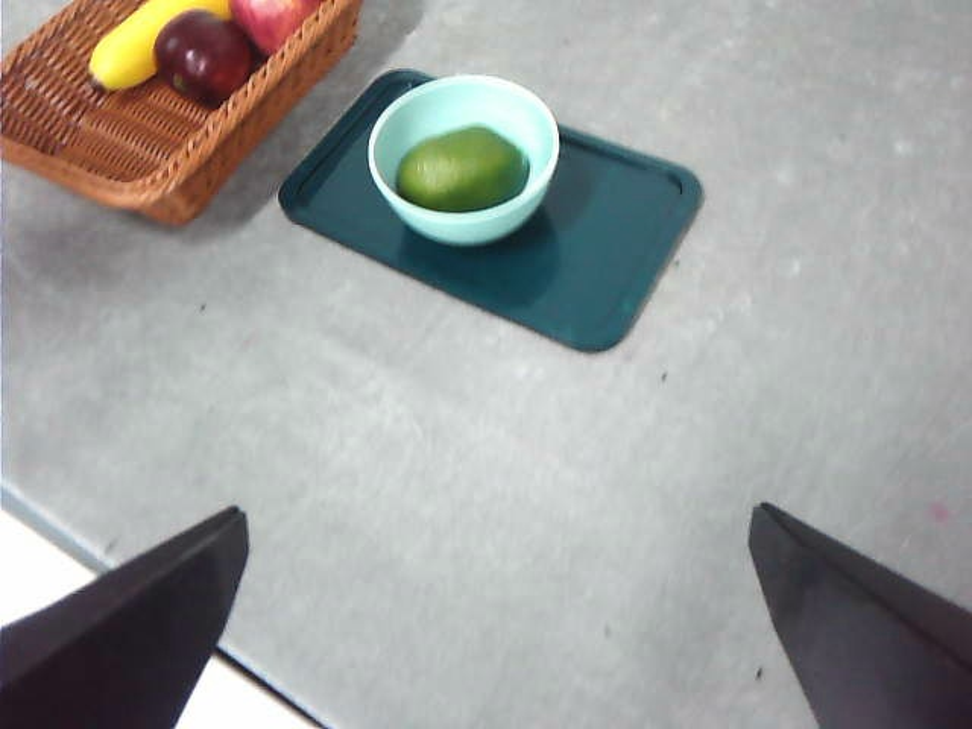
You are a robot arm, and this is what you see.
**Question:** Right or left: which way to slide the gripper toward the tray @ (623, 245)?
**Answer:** Right.

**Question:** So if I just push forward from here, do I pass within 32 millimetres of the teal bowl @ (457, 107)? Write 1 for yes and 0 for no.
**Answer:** 0

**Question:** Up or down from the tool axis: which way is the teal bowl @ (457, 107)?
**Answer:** Up.

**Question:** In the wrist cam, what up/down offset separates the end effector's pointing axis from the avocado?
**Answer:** Up 30 millimetres.

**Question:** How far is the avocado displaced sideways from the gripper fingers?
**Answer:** Left 21 millimetres.

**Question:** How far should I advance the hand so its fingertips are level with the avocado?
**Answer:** 336 millimetres.

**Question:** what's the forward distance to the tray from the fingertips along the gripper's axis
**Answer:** 352 millimetres.

